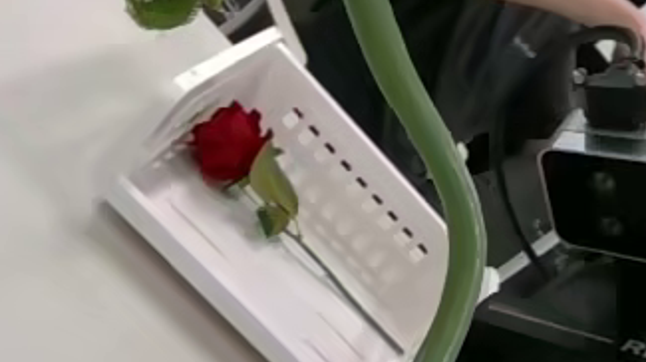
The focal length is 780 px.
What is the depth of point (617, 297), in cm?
27.4
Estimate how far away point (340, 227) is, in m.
0.868
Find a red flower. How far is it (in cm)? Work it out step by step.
Location: (225, 148)
Edge pixels: (198, 164), (261, 126)
Size in pixels = √((261 − 198)² + (164 − 126)²) = 74 px
True size ≈ 6.8 cm
Depth = focal length × true size ÷ size in pixels = 780 × 6.8 ÷ 74 = 71.7 cm
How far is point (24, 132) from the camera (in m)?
0.603
